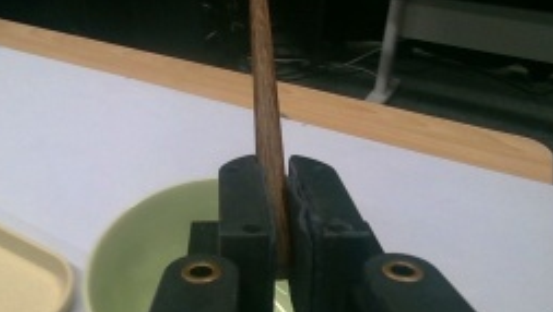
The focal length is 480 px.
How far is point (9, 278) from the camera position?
273 mm

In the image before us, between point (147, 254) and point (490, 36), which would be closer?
point (147, 254)

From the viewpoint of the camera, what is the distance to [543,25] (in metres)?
1.539

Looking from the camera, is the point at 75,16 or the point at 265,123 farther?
the point at 75,16

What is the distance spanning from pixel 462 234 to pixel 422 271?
28.0 centimetres

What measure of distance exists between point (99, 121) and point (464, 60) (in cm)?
188.0

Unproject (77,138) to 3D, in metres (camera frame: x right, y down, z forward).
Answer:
(-0.174, -0.015, 0.401)

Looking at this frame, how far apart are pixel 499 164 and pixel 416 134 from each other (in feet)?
0.246

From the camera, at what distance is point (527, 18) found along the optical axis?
154.3 centimetres

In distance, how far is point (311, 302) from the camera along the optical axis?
0.080 m

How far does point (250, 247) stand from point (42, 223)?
291 millimetres

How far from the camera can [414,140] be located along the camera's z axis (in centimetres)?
45.5

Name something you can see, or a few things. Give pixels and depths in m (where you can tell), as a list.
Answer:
- chopstick [263, 68]
- bowl [149, 254]: 0.243 m

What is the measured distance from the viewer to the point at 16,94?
45.7 centimetres

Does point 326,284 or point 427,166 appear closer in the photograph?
point 326,284

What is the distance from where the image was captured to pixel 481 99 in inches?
73.24

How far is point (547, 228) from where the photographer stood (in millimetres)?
338

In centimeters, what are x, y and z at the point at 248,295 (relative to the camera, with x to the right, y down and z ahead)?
(-0.5, 2.3, 7.7)
